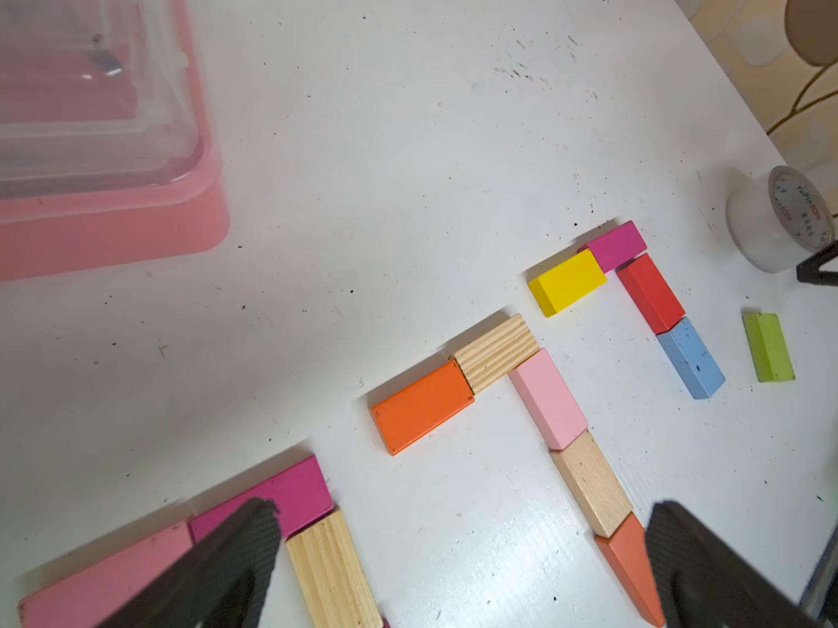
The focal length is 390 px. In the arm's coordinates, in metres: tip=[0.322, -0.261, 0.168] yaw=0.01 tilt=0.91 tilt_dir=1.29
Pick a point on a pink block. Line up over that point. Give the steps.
Pink block: pixel (542, 386)
Where the gripper would land: (377, 491)
Offset right in the image ≈ 0.105 m
Offset up in the image ≈ 0.060 m
Image right, in the arm's axes = (cos(yaw), sin(yaw)) = (cos(0.01), sin(0.01)) = (1.000, 0.010)
Image up, in the arm's axes = (-sin(yaw), cos(yaw)) = (-0.010, 1.000)
Move = offset right × image right + offset up × image up = 0.105 × (1.000, 0.010) + 0.060 × (-0.010, 1.000) = (0.104, 0.061) m
New position = tip + move = (0.322, -0.261) + (0.104, 0.061) = (0.426, -0.200) m
Distance to move = √(0.104² + 0.061²) = 0.121 m
Lined up to begin with (within 0.02 m)? 0.121 ≥ 0.02, so no
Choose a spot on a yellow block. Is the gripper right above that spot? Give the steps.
Yellow block: pixel (565, 284)
Where the gripper would land: (377, 491)
Offset right in the image ≈ 0.128 m
Offset up in the image ≈ 0.135 m
Image right, in the arm's axes = (cos(yaw), sin(yaw)) = (cos(0.01), sin(0.01)) = (1.000, 0.010)
Image up, in the arm's axes = (-sin(yaw), cos(yaw)) = (-0.010, 1.000)
Move = offset right × image right + offset up × image up = 0.128 × (1.000, 0.010) + 0.135 × (-0.010, 1.000) = (0.127, 0.136) m
New position = tip + move = (0.322, -0.261) + (0.127, 0.136) = (0.449, -0.125) m
Distance to move = √(0.127² + 0.136²) = 0.186 m
Lined up (within 0.02 m)? 0.186 ≥ 0.02, so no
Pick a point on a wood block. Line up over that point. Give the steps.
Wood block: pixel (342, 607)
Where the gripper would land: (377, 491)
Offset right in the image ≈ -0.014 m
Offset up in the image ≈ -0.049 m
Image right, in the arm's axes = (cos(yaw), sin(yaw)) = (cos(0.01), sin(0.01)) = (1.000, 0.010)
Image up, in the arm's axes = (-sin(yaw), cos(yaw)) = (-0.010, 1.000)
Move = offset right × image right + offset up × image up = -0.014 × (1.000, 0.010) + (-0.049) × (-0.010, 1.000) = (-0.014, -0.049) m
New position = tip + move = (0.322, -0.261) + (-0.014, -0.049) = (0.308, -0.310) m
Distance to move = √((-0.014)² + (-0.049)²) = 0.051 m
Lined up to begin with (within 0.02 m)? 0.051 ≥ 0.02, so no
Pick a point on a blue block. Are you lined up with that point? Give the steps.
Blue block: pixel (683, 346)
Where the gripper would land: (377, 491)
Offset right in the image ≈ 0.243 m
Offset up in the image ≈ 0.101 m
Image right, in the arm's axes = (cos(yaw), sin(yaw)) = (cos(0.01), sin(0.01)) = (1.000, 0.010)
Image up, in the arm's axes = (-sin(yaw), cos(yaw)) = (-0.010, 1.000)
Move = offset right × image right + offset up × image up = 0.243 × (1.000, 0.010) + 0.101 × (-0.010, 1.000) = (0.242, 0.103) m
New position = tip + move = (0.322, -0.261) + (0.242, 0.103) = (0.564, -0.158) m
Distance to move = √(0.242² + 0.103²) = 0.263 m
Lined up (within 0.02 m)? 0.263 ≥ 0.02, so no
